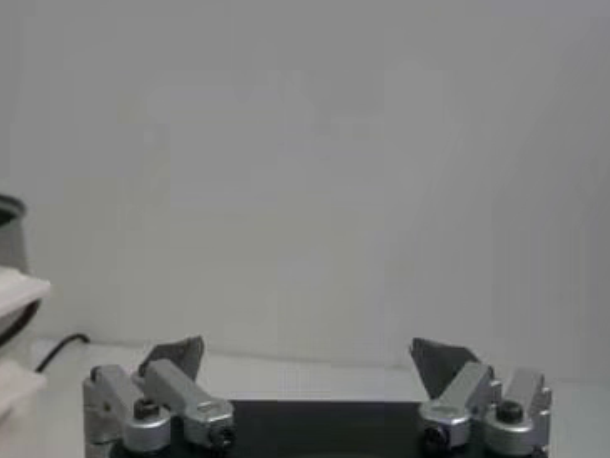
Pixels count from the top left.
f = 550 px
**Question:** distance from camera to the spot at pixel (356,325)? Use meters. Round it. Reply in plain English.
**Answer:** The spot at pixel (356,325) appears at a camera distance of 0.61 m.

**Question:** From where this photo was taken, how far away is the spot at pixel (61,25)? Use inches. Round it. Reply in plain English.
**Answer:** The range from the camera to the spot at pixel (61,25) is 23 in.

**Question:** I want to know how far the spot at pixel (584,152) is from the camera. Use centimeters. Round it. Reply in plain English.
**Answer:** Measured from the camera, the spot at pixel (584,152) is 52 cm away.

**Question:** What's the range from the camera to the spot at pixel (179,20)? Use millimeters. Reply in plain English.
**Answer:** In camera coordinates, the spot at pixel (179,20) has a depth of 566 mm.

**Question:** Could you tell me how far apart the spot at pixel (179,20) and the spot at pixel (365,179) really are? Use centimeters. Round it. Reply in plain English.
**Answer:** Between the spot at pixel (179,20) and the spot at pixel (365,179), the distance is 26 cm.

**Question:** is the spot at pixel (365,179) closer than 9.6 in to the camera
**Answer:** nope

